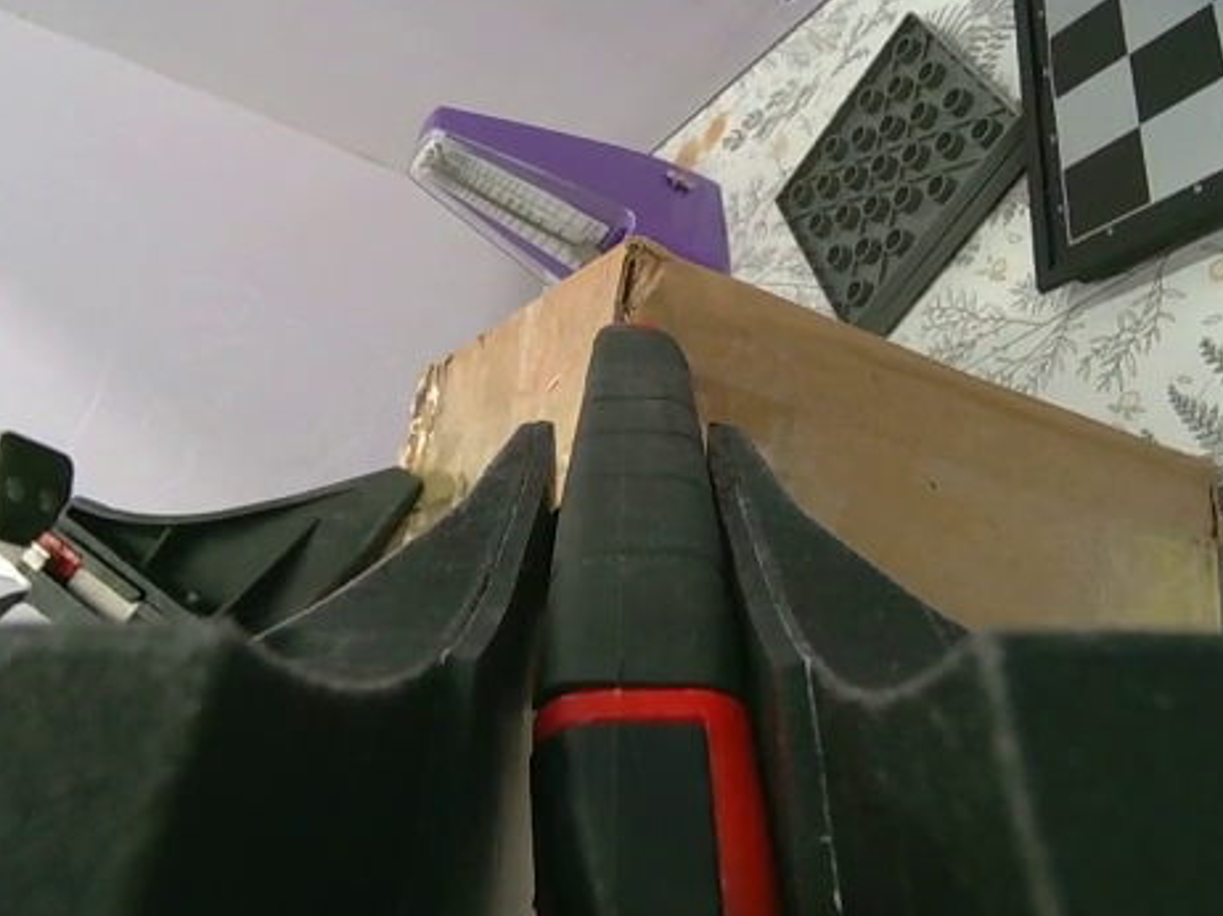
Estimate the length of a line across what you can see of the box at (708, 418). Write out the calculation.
Actual span ≈ 26.2 cm
Endpoints: (426, 375), (1211, 497)
Span in pixels = √((1211 - 426)² + (497 - 375)²) = 794 px
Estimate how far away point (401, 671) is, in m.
0.067
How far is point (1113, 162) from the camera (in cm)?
39.3
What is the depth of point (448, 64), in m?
0.849
